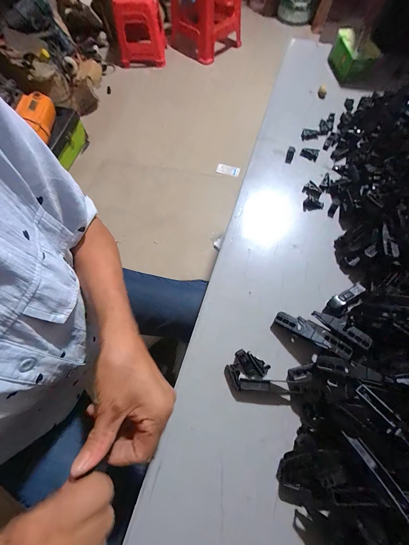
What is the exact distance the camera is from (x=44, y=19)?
1.032 m

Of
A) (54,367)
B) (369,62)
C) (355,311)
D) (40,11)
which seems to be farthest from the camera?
(40,11)

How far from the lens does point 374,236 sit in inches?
11.74

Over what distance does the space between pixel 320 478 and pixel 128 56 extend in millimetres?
2204

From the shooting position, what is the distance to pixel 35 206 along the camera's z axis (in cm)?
21.7

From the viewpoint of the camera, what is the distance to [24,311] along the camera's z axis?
194 mm

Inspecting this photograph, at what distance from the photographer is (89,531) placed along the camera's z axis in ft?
0.505

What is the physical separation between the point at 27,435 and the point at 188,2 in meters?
2.379

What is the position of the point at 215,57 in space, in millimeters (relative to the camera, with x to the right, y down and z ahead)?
(76, -1466, 1534)

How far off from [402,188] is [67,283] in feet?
1.449

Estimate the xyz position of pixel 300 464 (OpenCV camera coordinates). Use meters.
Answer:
(0.093, 0.186, 0.217)

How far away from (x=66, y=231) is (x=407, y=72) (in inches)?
30.78

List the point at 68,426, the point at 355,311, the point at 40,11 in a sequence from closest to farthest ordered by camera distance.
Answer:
the point at 355,311
the point at 68,426
the point at 40,11

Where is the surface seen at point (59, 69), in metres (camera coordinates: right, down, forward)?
(-0.701, -0.985, 1.088)

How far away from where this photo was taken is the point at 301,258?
1.163ft

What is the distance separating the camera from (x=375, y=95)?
0.459 meters

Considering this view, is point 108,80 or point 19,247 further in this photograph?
point 108,80

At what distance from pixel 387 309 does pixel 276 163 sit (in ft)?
0.961

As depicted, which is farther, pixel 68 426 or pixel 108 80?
pixel 108 80

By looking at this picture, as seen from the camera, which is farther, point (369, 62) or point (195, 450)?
point (369, 62)

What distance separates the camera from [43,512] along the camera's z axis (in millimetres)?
143

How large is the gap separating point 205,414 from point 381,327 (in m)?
0.252

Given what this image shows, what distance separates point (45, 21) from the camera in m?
1.034
